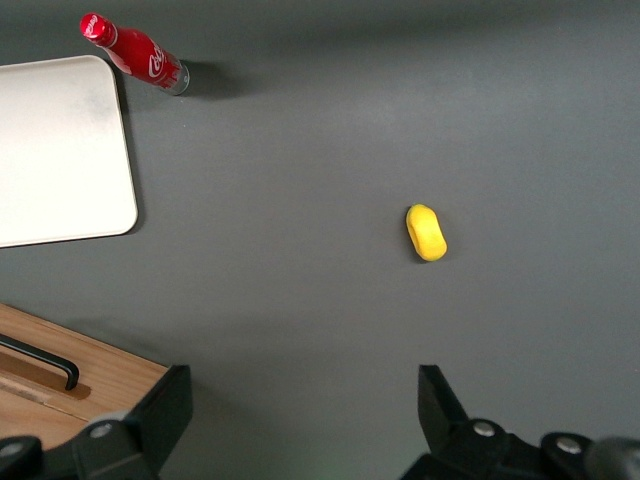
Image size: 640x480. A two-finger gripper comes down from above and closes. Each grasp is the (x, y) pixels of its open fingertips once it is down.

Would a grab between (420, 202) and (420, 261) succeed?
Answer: Yes

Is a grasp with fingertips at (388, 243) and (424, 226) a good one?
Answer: No

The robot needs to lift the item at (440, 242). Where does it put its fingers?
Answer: [[403, 239], [442, 225]]

